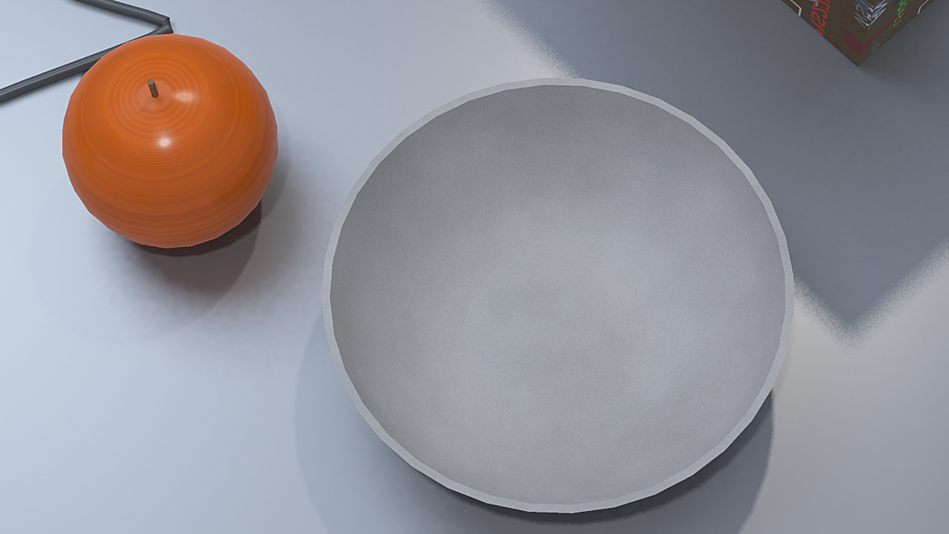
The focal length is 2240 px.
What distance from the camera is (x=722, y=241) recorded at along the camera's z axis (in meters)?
0.84

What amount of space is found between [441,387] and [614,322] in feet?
0.23

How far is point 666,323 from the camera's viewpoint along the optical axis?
84.3 centimetres

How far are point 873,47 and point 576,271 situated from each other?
151mm

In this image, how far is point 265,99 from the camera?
0.84m

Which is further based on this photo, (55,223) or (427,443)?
(55,223)

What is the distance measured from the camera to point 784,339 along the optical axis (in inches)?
31.23

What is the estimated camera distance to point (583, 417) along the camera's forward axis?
829 mm

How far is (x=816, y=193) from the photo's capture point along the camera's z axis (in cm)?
86.8

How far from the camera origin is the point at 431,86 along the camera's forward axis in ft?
2.92

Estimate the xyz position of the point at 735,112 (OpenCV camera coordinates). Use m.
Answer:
(0.103, -0.061, 0.883)

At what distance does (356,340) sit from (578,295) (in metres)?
0.09

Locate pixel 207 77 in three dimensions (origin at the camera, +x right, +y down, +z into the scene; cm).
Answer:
(-9.7, -6.9, 81.5)

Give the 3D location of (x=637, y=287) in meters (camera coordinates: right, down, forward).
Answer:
(0.062, 0.008, 0.849)

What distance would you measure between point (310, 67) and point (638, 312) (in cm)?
16.8

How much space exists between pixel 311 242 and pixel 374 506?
0.11 meters

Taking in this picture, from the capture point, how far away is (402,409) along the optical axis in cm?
81.4

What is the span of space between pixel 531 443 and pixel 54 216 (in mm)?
209

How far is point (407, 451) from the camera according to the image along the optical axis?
78.0 cm
